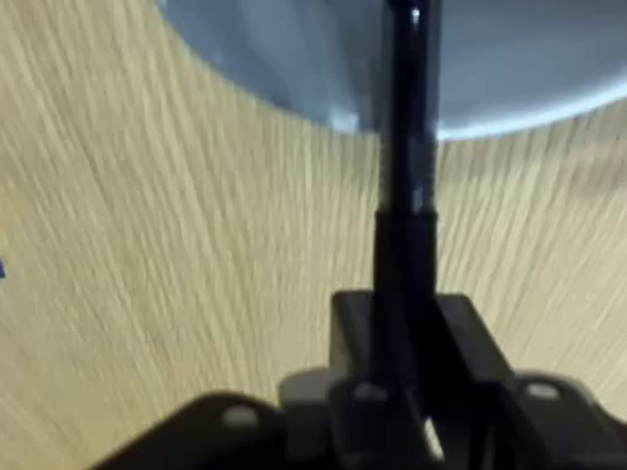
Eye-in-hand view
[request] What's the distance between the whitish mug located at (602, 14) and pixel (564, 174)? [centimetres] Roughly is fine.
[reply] 19 cm.
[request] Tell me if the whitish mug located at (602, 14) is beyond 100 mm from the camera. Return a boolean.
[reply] True
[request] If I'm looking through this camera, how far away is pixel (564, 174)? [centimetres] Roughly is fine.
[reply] 35 cm.
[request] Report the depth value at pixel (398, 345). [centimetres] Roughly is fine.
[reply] 15 cm.
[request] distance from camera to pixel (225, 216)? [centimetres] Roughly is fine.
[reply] 36 cm.
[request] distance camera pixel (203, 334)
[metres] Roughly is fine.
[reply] 0.46 m.
